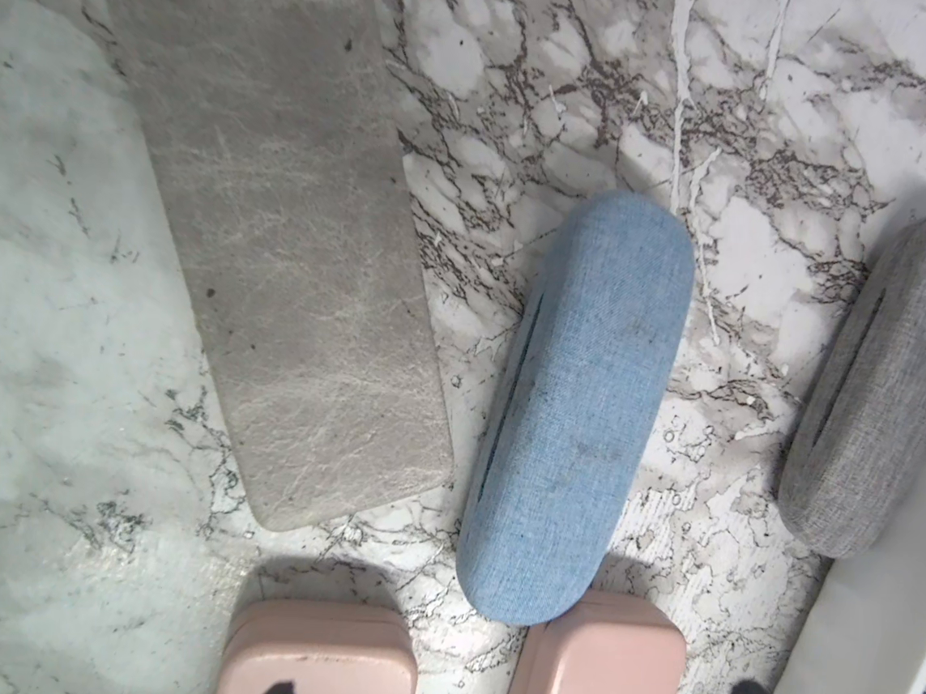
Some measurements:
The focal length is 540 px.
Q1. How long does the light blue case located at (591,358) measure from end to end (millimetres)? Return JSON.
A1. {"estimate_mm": 152}

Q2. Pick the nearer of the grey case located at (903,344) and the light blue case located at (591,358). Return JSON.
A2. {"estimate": "light blue case"}

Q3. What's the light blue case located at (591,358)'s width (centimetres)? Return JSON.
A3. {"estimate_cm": 5.9}

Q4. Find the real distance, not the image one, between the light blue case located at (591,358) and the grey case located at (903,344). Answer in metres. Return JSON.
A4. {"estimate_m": 0.154}

